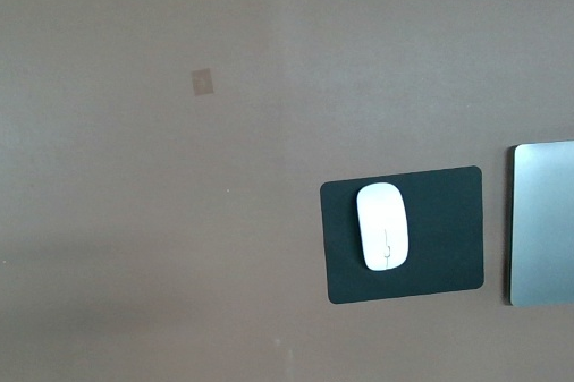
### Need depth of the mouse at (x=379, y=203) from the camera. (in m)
0.55 m, roughly.

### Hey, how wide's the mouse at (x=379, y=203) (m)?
That'd be about 0.06 m.

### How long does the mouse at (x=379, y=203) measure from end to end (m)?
About 0.11 m.

